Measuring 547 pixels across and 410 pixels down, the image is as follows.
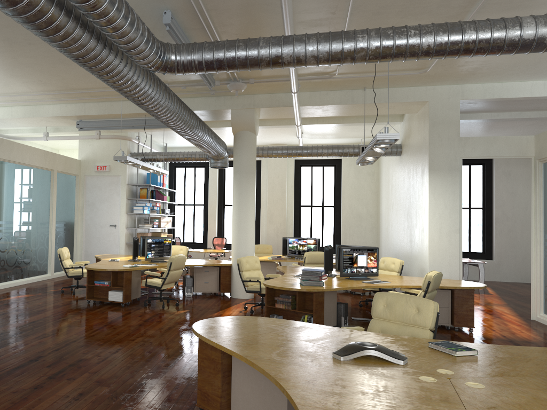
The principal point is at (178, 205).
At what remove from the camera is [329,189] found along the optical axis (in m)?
23.9

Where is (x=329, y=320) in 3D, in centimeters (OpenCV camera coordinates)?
(234, 180, 737)

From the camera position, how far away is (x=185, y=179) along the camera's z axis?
59.2ft

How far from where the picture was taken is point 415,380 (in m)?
2.87

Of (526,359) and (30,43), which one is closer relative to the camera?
(526,359)

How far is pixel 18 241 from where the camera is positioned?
38.7ft

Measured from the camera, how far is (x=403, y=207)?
11.7 m

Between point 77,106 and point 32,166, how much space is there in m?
2.17

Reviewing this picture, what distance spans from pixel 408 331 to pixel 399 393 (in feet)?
6.40

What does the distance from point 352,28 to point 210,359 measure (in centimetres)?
513

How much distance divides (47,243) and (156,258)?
4.01m

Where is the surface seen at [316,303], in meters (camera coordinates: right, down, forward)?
(2.00, 1.43, 6.89)

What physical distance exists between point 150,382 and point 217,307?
448 centimetres

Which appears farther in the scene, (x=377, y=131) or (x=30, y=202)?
(x=377, y=131)

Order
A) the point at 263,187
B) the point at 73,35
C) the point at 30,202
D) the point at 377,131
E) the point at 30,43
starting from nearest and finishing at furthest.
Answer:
1. the point at 73,35
2. the point at 30,43
3. the point at 30,202
4. the point at 377,131
5. the point at 263,187

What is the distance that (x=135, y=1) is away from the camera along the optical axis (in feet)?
19.7

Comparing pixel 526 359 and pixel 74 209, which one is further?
pixel 74 209

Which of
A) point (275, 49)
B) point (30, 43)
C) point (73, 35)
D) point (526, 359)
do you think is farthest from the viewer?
point (30, 43)

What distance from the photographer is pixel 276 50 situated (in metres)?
5.05

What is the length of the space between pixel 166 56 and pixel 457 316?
6.18 m

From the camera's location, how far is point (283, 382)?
9.10ft

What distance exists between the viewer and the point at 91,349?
20.0ft

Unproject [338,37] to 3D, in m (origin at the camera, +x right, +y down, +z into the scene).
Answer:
(1.65, -1.73, 4.89)
